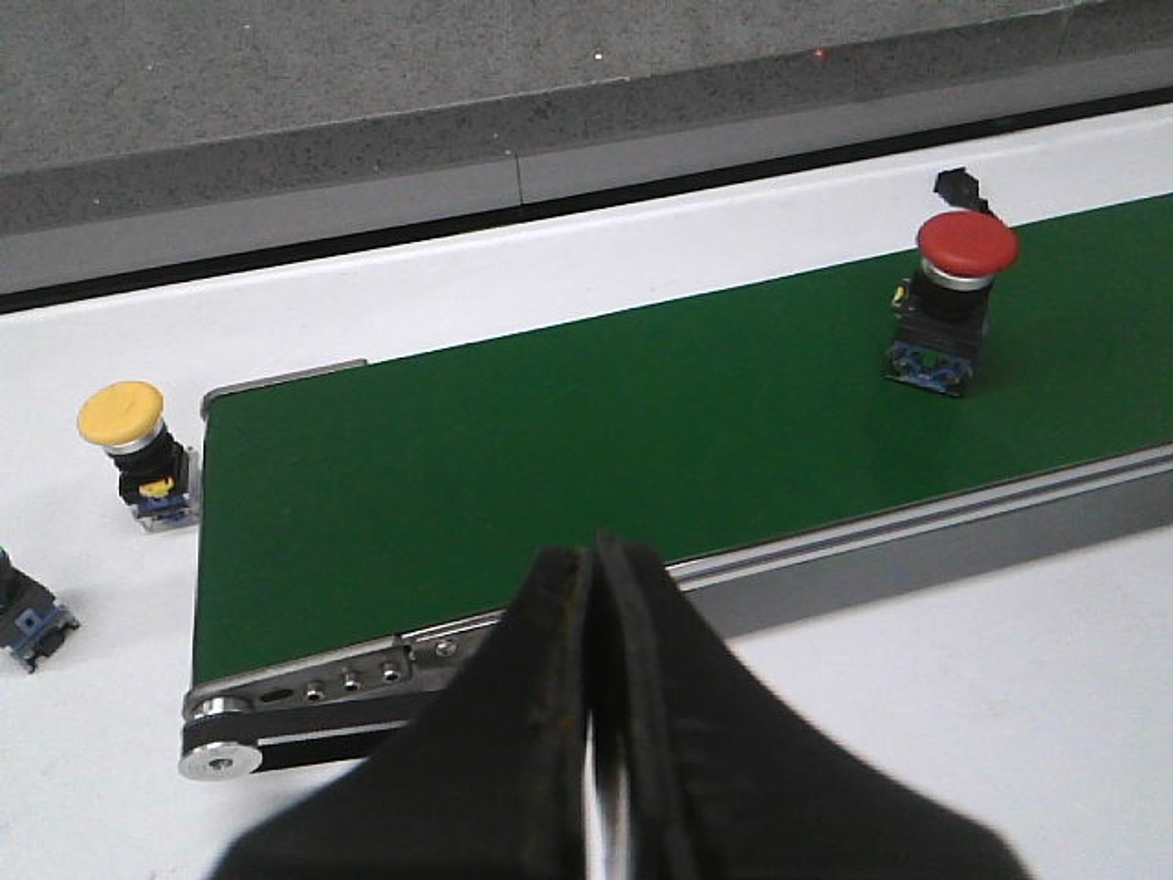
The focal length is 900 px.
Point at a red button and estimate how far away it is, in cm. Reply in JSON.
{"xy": [963, 242], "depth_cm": 36.5}
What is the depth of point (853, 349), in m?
0.427
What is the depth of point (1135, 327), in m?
0.429
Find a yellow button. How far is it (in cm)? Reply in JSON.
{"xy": [123, 411], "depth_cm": 42.2}
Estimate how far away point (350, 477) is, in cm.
39.4
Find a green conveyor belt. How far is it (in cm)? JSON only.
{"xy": [385, 499], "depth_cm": 38.5}
